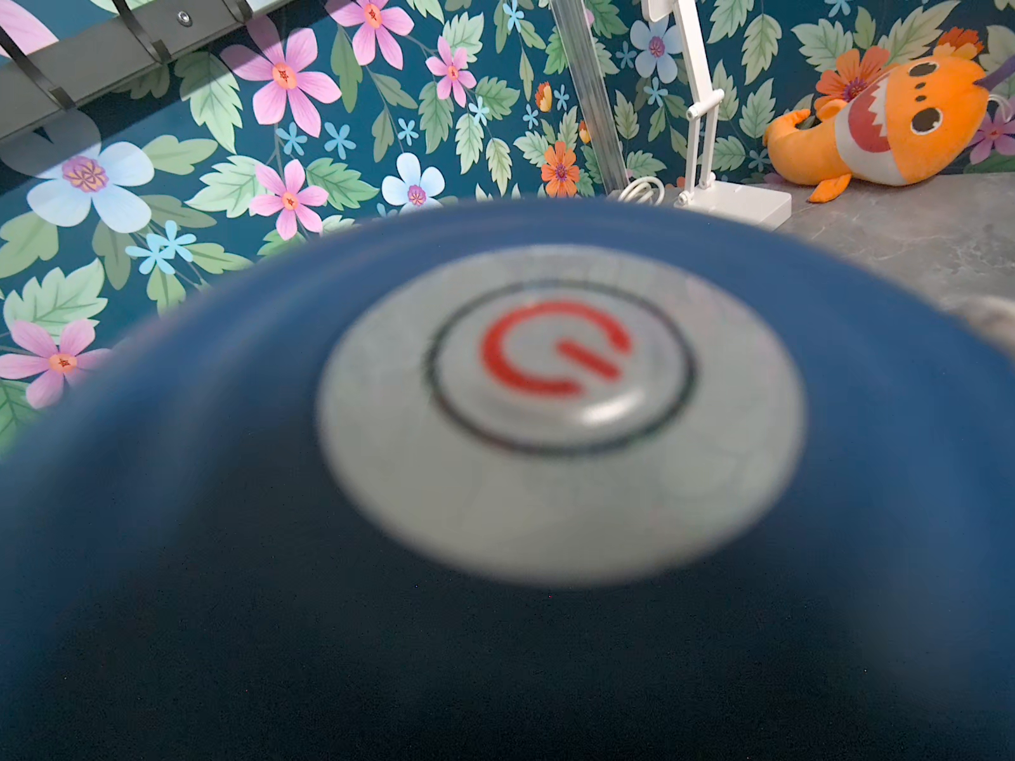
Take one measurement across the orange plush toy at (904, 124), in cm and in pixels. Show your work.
Real size ≈ 11.2 cm
Edge pixels: (882, 74), (927, 177)
Apparent size = √((927 − 882)² + (177 − 74)²) = 112 px
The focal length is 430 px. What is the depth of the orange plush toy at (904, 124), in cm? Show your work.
Depth = focal length × real size ÷ apparent size = 430 × 11.2 ÷ 112 = 43.0 cm
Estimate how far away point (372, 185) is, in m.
0.498
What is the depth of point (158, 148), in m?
0.370
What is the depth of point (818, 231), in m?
0.479
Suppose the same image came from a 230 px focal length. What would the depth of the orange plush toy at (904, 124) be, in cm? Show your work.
Depth = focal length × real size ÷ apparent size = 230 × 11.2 ÷ 112 = 23.0 cm
